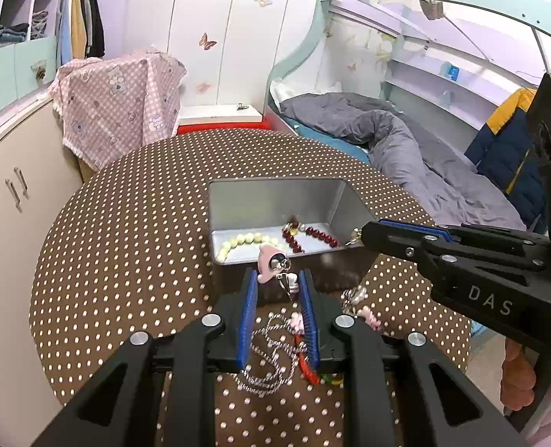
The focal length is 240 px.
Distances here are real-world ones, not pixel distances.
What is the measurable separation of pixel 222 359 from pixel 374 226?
113mm

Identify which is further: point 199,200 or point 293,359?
point 199,200

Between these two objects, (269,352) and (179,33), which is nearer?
(269,352)

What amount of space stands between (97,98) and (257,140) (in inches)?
33.76

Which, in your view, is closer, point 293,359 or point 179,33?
point 293,359

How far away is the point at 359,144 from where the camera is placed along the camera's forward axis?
1.263m

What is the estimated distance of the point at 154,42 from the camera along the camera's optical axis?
3.596 ft

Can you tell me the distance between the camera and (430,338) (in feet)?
0.602

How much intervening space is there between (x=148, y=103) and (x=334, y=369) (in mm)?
1056

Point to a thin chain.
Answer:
[267, 349]

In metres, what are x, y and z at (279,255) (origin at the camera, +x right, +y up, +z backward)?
(0.002, -0.017, -0.125)

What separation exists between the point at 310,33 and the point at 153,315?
1.959m

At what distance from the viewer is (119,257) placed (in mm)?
205

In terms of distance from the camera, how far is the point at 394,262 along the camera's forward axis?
0.256 metres

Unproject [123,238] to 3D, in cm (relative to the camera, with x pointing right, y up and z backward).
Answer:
(-16.5, -1.7, -22.2)

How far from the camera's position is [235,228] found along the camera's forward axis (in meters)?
0.254

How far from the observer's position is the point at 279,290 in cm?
18.6

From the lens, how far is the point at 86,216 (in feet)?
0.758

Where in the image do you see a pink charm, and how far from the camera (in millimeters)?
(270, 263), 124 millimeters
